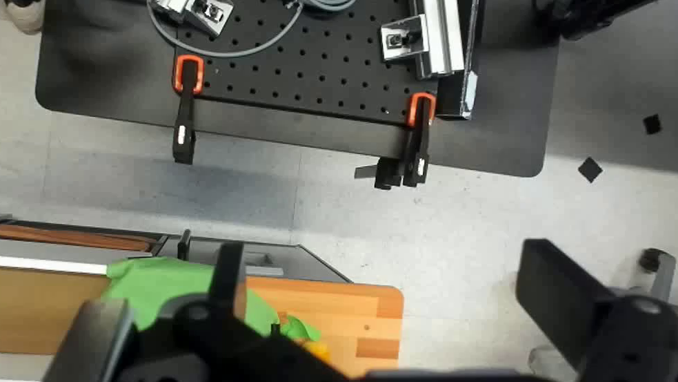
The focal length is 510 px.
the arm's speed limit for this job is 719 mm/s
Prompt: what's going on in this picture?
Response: it's a view down at a workshop-like floor, with a dark table holding a perforated board and clamps at the top, a wooden surface with green fabric at the lower left, and dark gripper parts along the bottom.

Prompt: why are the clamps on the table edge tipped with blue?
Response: they aren't blue, the clamps have orange parts.

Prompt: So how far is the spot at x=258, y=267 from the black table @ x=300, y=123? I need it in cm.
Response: My estimate is 29.4 centimeters.

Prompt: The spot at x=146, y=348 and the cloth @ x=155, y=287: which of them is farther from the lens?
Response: That would be the cloth @ x=155, y=287.

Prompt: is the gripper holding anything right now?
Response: i can't see anything clearly held between the dark gripper parts, though the left one overlaps the green cloth in view.

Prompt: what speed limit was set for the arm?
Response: 719 mm/s

